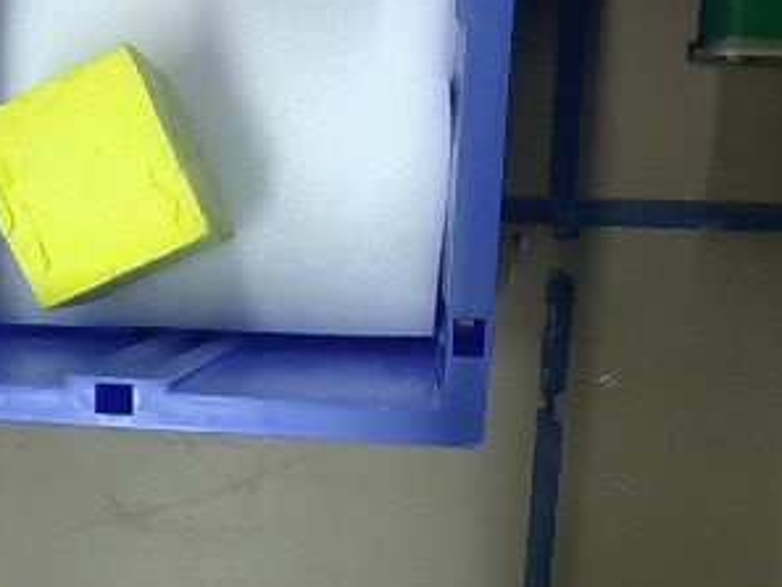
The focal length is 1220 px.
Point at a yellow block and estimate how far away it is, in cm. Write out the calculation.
Location: (90, 175)
Edge pixels: (50, 76), (135, 278)
Apparent size = √((135 - 50)² + (278 - 76)²) = 219 px
True size ≈ 6.4 cm
Depth = focal length · true size / apparent size = 1220 · 6.4 / 219 = 35.7 cm
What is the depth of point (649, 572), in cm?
45.6
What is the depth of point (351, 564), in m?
0.469
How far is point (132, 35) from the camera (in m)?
0.416
